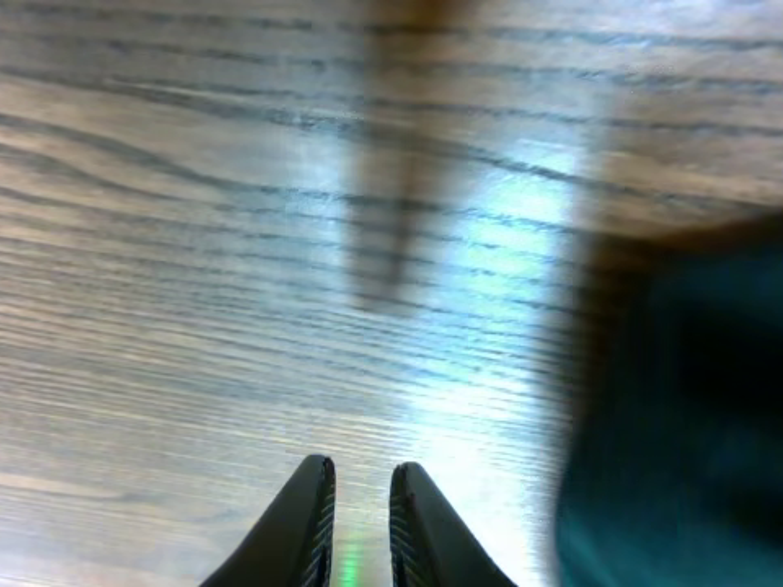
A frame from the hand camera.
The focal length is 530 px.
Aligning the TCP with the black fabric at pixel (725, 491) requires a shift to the right.
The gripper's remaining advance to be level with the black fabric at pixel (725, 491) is 1.0 centimeters.
